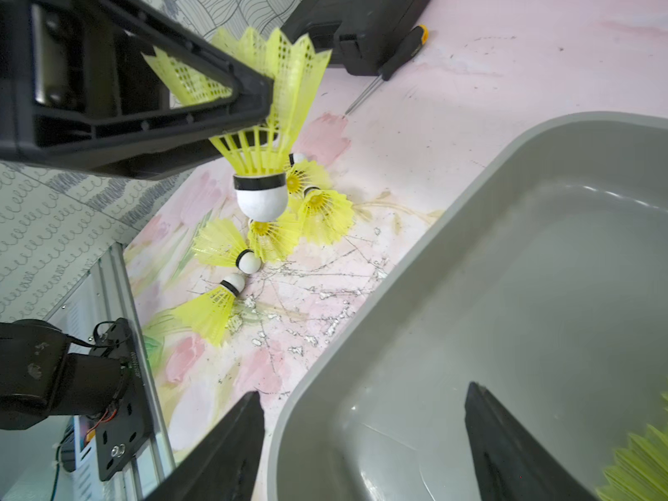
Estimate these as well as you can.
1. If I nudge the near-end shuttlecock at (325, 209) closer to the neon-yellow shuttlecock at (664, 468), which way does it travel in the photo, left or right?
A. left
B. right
B
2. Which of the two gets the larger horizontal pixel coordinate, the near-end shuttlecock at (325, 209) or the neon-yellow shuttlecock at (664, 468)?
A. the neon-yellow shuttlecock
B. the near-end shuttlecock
A
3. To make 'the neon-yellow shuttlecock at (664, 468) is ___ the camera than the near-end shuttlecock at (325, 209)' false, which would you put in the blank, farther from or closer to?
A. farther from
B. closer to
A
